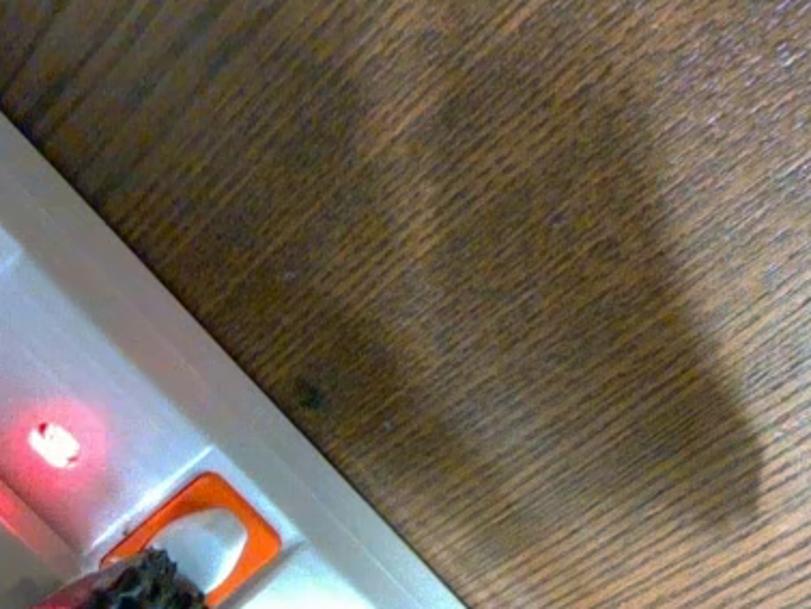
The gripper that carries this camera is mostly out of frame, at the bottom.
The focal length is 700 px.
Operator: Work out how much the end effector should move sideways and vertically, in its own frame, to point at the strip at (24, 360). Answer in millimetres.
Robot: Left: 64 millimetres / up: 30 millimetres
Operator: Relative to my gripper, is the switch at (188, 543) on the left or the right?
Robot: Left
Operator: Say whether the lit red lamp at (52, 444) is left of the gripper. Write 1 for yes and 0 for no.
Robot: 1
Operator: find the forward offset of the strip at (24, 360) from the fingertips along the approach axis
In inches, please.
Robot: 0.3 inches
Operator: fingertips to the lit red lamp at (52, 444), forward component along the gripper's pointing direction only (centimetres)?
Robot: 0.6 centimetres
